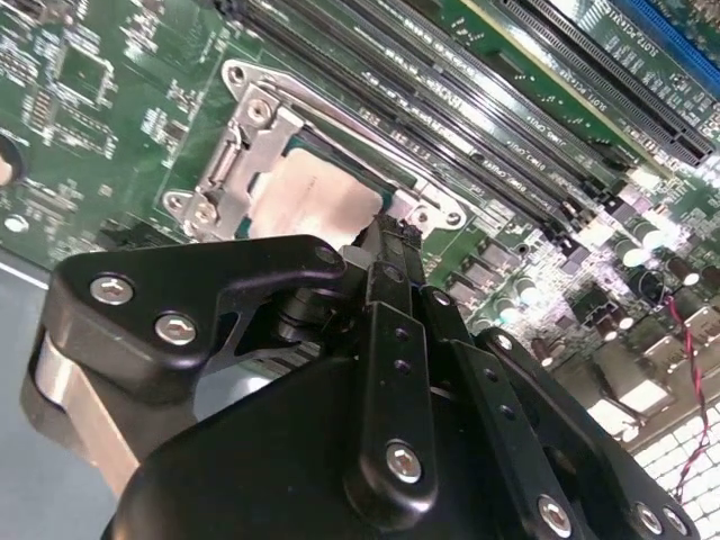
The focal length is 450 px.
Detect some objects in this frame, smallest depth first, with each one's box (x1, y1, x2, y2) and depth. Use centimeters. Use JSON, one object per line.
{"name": "green motherboard", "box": [0, 0, 720, 366], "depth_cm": 16.1}
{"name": "red and black wire", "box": [665, 295, 710, 504], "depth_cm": 16.1}

